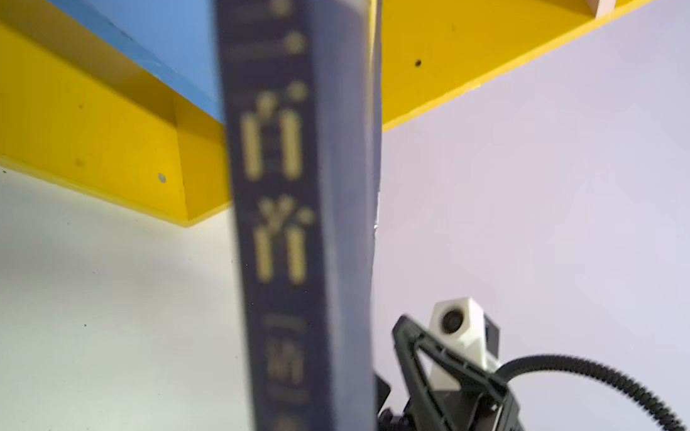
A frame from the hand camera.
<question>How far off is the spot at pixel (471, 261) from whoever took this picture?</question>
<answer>Its depth is about 70.8 centimeters.</answer>
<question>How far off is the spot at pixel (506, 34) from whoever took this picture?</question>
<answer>Its depth is about 33.7 centimeters.</answer>
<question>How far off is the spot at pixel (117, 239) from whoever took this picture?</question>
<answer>Its depth is about 34.7 centimeters.</answer>
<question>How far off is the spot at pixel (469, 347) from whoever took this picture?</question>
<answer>Its depth is about 30.2 centimeters.</answer>
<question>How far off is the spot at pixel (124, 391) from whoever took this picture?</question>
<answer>Its depth is about 30.4 centimeters.</answer>
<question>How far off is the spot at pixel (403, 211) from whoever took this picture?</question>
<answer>Its depth is about 76.4 centimeters.</answer>
